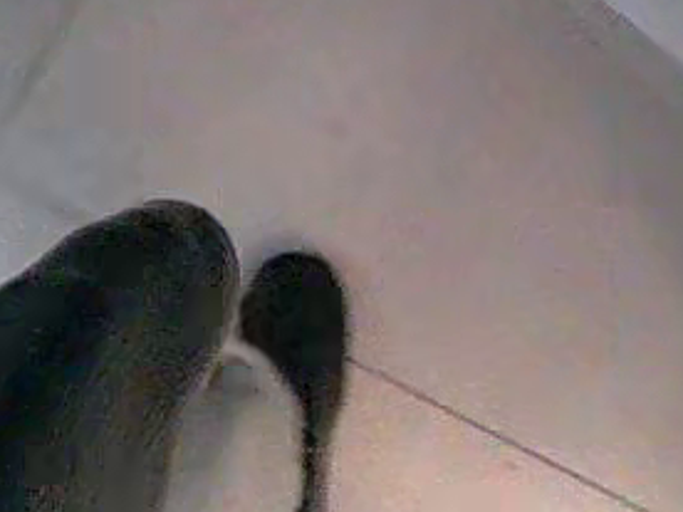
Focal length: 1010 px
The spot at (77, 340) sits 8 cm from the camera.
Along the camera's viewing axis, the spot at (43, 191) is 68 cm out.
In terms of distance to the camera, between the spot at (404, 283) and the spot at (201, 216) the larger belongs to the spot at (404, 283).
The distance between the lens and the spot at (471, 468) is 67 cm.
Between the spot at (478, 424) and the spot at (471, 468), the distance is 3 cm.
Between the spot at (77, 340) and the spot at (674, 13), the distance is 64 cm.
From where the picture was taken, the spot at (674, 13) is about 65 cm away.
